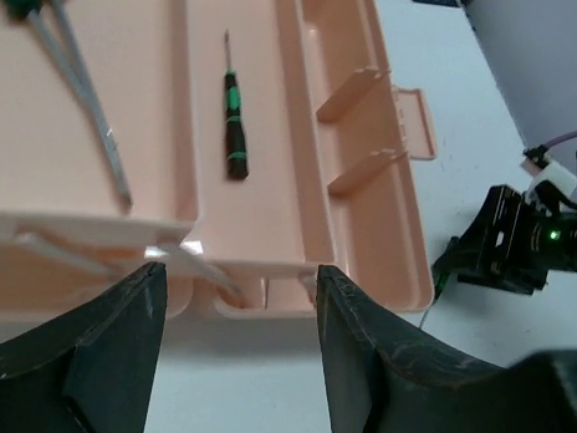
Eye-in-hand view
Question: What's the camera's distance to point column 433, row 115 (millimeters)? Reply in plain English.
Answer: Point column 433, row 115 is at a depth of 721 millimeters.

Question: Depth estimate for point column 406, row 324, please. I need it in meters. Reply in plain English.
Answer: Point column 406, row 324 lies at roughly 0.097 meters from the camera.

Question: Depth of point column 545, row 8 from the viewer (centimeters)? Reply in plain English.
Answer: Point column 545, row 8 appears at a camera distance of 79.5 centimeters.

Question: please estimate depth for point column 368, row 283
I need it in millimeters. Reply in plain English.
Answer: Looking through the camera, point column 368, row 283 is about 528 millimeters away.

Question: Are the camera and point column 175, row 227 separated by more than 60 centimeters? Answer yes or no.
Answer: no

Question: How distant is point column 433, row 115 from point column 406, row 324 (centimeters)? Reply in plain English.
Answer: Point column 406, row 324 and point column 433, row 115 are 67.3 centimeters apart.

